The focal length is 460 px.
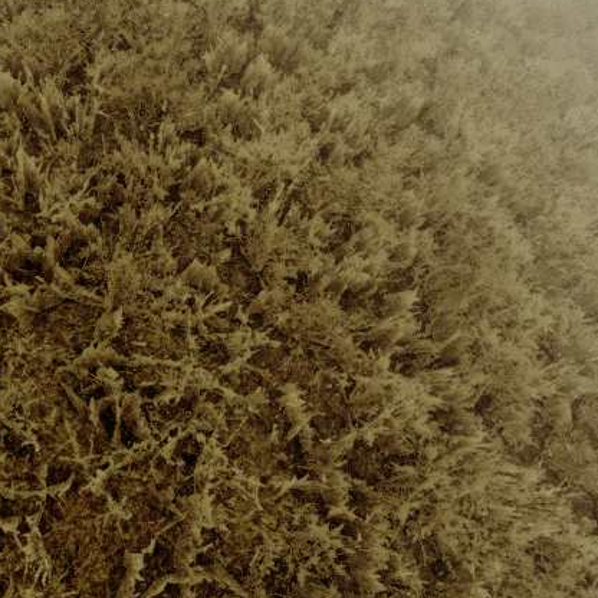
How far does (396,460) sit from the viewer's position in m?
3.46

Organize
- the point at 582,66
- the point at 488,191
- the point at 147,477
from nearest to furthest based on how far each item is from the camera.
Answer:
1. the point at 147,477
2. the point at 488,191
3. the point at 582,66

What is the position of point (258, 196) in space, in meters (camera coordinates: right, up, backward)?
(-0.35, 0.84, -3.66)

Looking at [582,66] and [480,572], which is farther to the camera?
[582,66]

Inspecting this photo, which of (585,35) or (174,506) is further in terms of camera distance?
(585,35)

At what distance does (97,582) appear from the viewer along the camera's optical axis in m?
2.43

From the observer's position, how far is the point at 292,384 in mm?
3179

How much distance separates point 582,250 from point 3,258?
522 centimetres

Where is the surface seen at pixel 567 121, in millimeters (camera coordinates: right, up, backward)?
(3117, 2126, -5720)

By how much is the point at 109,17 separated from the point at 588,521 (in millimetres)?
4881

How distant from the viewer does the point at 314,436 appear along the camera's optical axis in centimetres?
325

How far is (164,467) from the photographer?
109 inches

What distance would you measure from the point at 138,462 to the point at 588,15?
28.1ft

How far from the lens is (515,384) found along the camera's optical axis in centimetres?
379

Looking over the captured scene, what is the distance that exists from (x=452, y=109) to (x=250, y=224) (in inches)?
113

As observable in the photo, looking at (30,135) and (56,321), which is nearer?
(56,321)

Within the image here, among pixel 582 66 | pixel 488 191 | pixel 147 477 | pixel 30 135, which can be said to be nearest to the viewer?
pixel 147 477

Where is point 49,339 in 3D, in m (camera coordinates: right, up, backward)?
(-1.54, -0.25, -2.69)

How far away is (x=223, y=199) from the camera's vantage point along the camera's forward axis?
308cm

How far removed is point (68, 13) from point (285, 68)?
2.19 m

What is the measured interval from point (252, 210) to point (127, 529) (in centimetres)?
203

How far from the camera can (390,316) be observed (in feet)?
12.2

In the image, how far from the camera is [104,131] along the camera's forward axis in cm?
333
